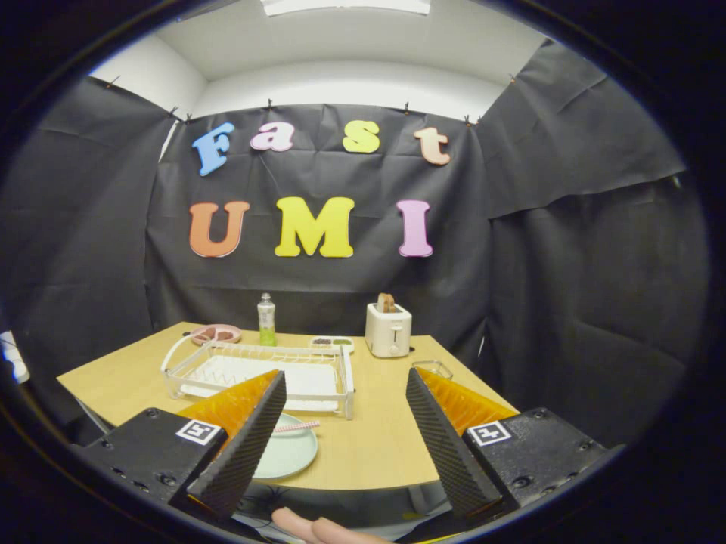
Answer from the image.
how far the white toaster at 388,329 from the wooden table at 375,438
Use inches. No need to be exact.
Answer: 18 in
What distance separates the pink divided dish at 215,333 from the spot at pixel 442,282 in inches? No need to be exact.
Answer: 41 in
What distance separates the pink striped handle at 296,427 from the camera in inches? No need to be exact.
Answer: 13 in
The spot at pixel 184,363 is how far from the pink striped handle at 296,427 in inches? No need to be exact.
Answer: 15 in
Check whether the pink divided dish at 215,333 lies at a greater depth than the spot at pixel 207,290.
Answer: nope
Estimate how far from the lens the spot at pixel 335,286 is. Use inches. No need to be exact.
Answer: 42 in
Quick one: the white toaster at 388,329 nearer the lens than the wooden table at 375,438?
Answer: nope
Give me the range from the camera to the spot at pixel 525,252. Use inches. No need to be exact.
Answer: 33 in
